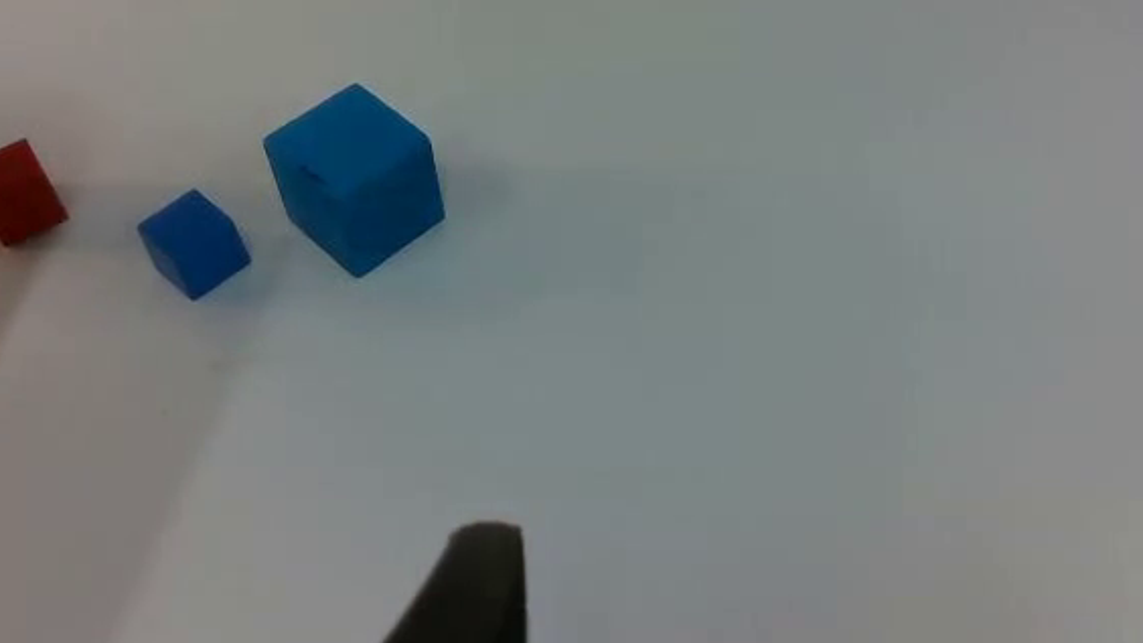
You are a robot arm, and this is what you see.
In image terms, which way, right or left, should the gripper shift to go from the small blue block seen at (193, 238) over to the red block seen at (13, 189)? left
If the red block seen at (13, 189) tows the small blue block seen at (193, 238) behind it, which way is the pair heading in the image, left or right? left
